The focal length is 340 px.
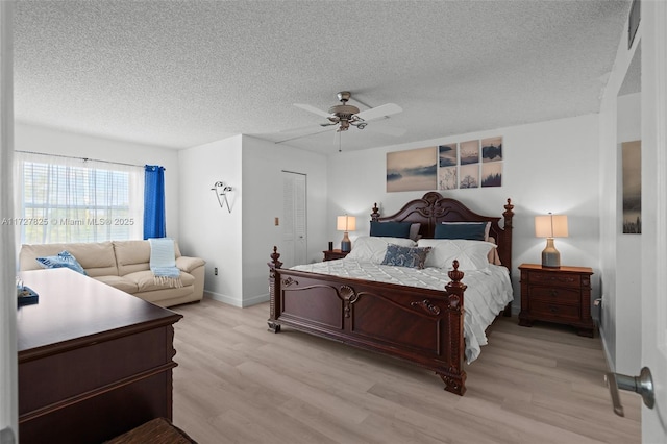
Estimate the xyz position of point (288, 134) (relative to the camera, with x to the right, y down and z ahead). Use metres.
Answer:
(-0.64, -1.23, 4.79)

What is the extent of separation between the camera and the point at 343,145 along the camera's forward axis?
543cm

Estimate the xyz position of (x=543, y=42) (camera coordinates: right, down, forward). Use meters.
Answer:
(1.42, -1.22, 2.30)

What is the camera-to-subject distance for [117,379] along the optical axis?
4.02 feet

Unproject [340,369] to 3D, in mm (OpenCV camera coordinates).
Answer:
(57, 1235, 2840)

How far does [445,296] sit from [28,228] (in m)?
5.10

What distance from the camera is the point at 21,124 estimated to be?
13.8ft

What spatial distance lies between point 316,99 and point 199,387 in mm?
2707

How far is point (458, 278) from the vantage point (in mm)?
2484

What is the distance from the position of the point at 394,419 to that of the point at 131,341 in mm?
1647

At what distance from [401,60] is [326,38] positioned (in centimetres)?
63

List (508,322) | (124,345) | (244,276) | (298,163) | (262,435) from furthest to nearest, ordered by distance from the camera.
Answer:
(298,163)
(244,276)
(508,322)
(262,435)
(124,345)

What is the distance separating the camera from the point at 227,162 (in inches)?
196

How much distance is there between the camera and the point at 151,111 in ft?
12.1

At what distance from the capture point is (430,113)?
378 centimetres

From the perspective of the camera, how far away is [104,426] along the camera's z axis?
1.21m

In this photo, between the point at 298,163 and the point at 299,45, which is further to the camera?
the point at 298,163

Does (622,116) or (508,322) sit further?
(508,322)

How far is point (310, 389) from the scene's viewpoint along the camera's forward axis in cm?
251

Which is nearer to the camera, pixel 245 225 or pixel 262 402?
pixel 262 402

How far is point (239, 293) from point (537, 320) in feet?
12.5

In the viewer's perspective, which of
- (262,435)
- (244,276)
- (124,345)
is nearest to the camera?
(124,345)

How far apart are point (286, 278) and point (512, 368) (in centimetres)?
226
